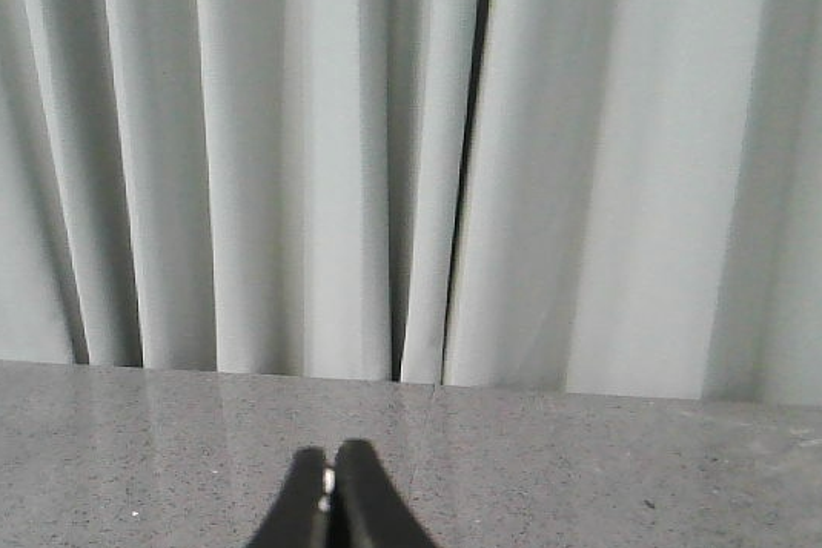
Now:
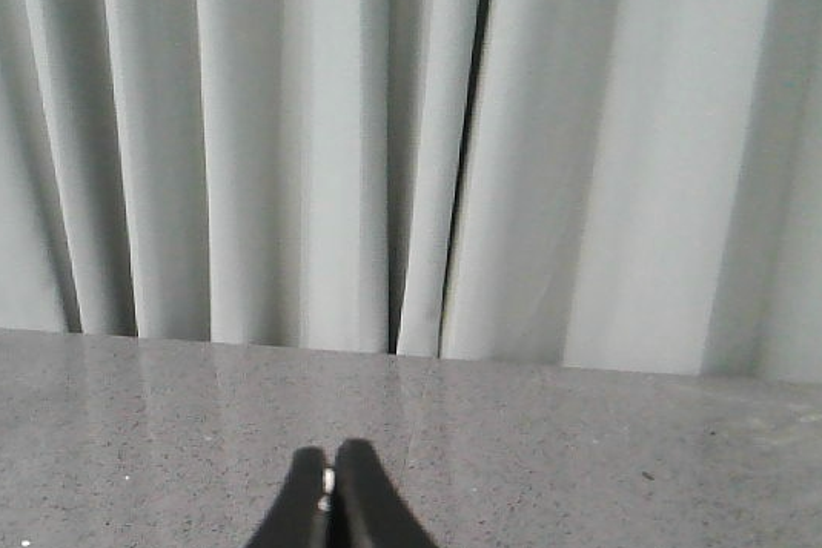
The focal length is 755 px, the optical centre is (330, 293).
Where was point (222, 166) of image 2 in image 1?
[224, 199]
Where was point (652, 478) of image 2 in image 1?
[654, 506]
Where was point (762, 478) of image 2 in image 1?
[763, 505]
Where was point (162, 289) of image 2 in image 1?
[167, 319]
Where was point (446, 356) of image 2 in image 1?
[449, 384]
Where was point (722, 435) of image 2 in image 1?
[724, 461]
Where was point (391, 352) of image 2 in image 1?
[394, 380]
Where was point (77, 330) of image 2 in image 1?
[84, 362]
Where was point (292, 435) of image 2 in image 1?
hidden
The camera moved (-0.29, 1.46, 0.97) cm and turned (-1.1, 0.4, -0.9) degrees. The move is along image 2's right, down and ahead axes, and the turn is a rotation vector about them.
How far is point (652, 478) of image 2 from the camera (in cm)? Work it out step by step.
Match in image 1: (654, 506)
Lens distortion: small
Corrected for the turn = (654, 506) rotated by (1.1, -0.4, 0.9) degrees = (643, 495)
Parallax in y = 495 - 478 = 17 px
Pixels from centre = 495 - 293 = 202 px
Depth = (focal length * move down - pixels from centre * move ahead) / parallax = (755 * 1.46 - 202 * 0.97) / 17 = (1102.3 - 195.94) / 17 = 906.36 / 17 = 53.3 cm
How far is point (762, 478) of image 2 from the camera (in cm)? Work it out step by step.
Match in image 1: (763, 505)
Lens distortion: small
Corrected for the turn = (763, 505) rotated by (1.1, -0.4, 0.9) degrees = (751, 495)
Parallax in y = 495 - 478 = 17 px
Pixels from centre = 495 - 293 = 202 px
Depth = (focal length * move down - pixels from centre * move ahead) / parallax = (755 * 1.46 - 202 * 0.97) / 17 = (1102.3 - 195.94) / 17 = 906.36 / 17 = 53.3 cm
